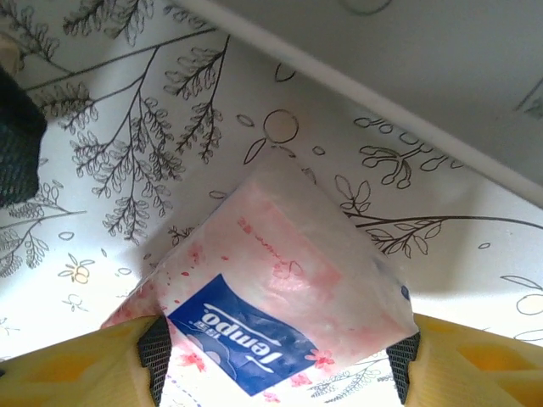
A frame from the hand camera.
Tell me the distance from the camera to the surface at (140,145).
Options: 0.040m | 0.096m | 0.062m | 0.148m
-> 0.096m
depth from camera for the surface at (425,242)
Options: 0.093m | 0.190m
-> 0.093m
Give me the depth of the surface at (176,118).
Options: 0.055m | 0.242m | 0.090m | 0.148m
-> 0.090m
